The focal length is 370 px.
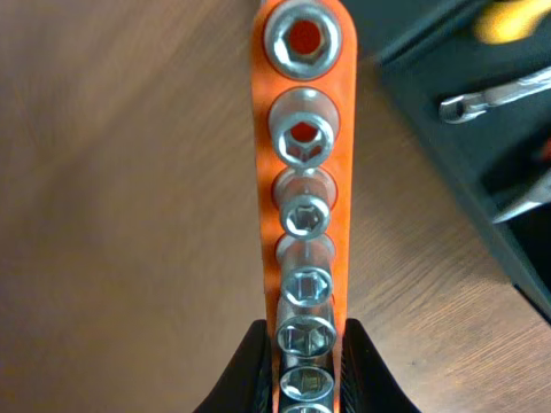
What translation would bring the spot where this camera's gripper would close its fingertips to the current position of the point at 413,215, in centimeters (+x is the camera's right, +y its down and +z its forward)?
(9.5, -2.7, 17.4)

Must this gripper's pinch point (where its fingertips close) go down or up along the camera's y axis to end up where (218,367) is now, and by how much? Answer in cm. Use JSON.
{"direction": "down", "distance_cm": 11.1}

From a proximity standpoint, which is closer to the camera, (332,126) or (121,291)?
(332,126)

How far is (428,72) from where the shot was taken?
24.5cm

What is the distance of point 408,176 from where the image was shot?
0.265 meters

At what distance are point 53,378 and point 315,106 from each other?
0.438 metres

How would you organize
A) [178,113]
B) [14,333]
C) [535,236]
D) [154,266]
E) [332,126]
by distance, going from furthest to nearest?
[14,333]
[154,266]
[178,113]
[535,236]
[332,126]

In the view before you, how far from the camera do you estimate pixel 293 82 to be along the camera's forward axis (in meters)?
0.066

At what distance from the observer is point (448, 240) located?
0.875 ft

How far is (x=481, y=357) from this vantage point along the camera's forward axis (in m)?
0.279

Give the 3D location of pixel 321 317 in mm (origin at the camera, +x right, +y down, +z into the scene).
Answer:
(10, 23, 76)

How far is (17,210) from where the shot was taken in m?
0.355

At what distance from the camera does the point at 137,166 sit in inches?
12.46

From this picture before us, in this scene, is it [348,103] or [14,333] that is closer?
[348,103]

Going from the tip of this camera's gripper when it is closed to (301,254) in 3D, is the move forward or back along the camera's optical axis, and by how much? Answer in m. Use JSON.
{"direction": "back", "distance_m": 0.018}

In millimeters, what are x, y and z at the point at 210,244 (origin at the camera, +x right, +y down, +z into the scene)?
(-53, 32, 315)

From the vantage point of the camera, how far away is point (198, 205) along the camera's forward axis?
31.0cm

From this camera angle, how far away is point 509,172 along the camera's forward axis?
24.5 cm

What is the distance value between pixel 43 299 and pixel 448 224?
0.369m

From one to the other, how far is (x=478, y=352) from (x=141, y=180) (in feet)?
0.998

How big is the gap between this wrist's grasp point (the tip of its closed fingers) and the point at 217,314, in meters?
0.247

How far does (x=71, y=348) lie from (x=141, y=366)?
7.4 centimetres

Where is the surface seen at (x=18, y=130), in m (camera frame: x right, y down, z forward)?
(-0.218, -0.065, 0.337)

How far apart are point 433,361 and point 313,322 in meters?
0.266

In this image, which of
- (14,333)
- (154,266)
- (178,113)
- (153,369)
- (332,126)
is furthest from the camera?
(14,333)

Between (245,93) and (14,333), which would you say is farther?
(14,333)

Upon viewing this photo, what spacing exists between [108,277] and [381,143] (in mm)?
263
